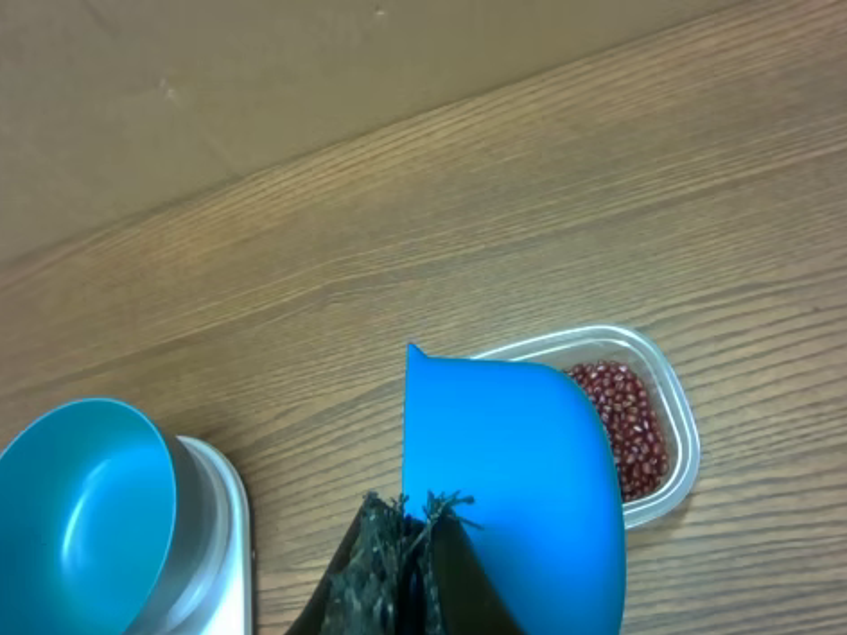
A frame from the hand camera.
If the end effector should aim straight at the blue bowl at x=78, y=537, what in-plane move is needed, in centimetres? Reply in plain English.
The lateral and vertical move bringing the gripper in line with the blue bowl at x=78, y=537 is 26.0 centimeters to the left and 25.7 centimeters down.
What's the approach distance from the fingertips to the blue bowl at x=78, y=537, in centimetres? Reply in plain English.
In the pointing direction, the distance still to close between the jaws and the blue bowl at x=78, y=537 is 25.3 centimeters.
